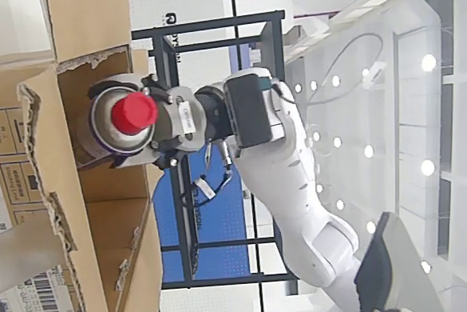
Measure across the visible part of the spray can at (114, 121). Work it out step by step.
Actual size ≈ 6.4 cm
Edges: (107, 88), (122, 156)
Apparent size = sqrt((122 - 107)^2 + (156 - 88)^2) = 70 px
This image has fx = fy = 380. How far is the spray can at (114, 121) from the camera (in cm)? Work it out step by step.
Depth = focal length * actual size / apparent size = 380 * 6.4 / 70 = 34.7 cm
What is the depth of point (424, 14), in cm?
480.2
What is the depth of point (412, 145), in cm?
526.9
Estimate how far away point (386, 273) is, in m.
0.100
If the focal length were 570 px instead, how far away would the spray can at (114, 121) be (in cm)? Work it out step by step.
Depth = focal length * actual size / apparent size = 570 * 6.4 / 70 = 52.1 cm
